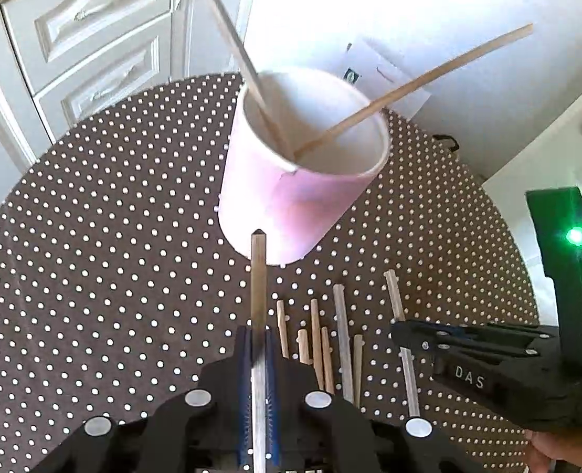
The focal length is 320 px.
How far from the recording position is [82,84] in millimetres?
519

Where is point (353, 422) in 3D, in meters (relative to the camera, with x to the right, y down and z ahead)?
(0.016, 0.043, 0.066)

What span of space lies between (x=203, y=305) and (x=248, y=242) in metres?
0.050

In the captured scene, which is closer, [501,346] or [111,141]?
[501,346]

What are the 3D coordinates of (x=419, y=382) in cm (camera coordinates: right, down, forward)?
(10.2, 11.0, 21.9)

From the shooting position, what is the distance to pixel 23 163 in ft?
1.571

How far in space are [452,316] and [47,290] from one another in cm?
31.9

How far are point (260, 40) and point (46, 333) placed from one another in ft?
3.800

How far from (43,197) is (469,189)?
0.418 m

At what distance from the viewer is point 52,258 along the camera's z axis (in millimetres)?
180

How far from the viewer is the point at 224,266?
215 mm

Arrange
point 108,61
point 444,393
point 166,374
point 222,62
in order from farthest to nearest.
point 222,62, point 108,61, point 444,393, point 166,374

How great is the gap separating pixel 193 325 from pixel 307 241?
90 millimetres

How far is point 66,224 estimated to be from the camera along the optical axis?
193 millimetres

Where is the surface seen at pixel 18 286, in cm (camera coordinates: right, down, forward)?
(-18.8, 3.2, 16.4)

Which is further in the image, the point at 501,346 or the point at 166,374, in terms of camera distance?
the point at 166,374

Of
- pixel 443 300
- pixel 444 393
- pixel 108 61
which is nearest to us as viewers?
pixel 444 393

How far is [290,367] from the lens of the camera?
0.298 feet

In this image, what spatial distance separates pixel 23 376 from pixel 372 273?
0.869ft

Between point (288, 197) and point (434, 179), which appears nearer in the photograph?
point (288, 197)

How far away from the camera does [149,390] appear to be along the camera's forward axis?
0.168 m

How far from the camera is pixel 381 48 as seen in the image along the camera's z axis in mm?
847

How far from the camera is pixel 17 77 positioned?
0.350 m
